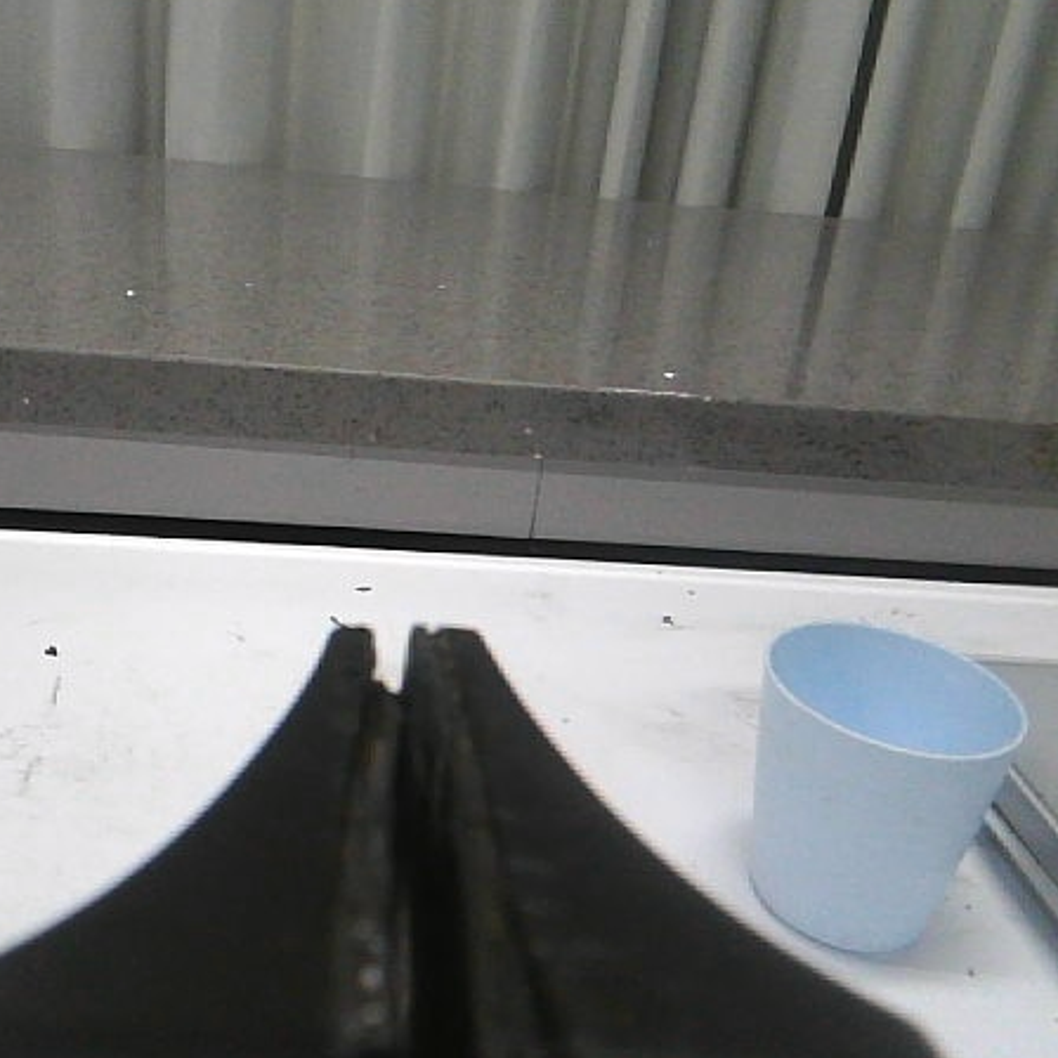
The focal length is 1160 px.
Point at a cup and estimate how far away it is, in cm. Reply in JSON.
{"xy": [877, 785], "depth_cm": 33.8}
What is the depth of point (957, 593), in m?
0.616
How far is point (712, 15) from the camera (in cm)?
100.5
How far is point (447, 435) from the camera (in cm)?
57.9
